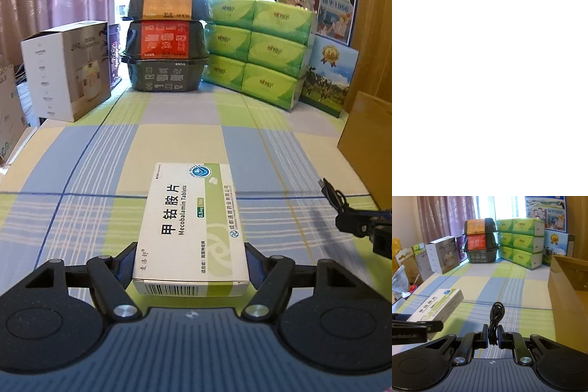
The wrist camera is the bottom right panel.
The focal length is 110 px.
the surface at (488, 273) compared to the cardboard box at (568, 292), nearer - The cardboard box at (568, 292).
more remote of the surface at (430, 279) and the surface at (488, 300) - The surface at (430, 279).
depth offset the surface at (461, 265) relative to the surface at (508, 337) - 568 mm.
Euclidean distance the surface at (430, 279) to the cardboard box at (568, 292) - 605 mm.
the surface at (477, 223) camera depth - 518 mm.
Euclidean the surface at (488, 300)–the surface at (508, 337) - 279 mm.
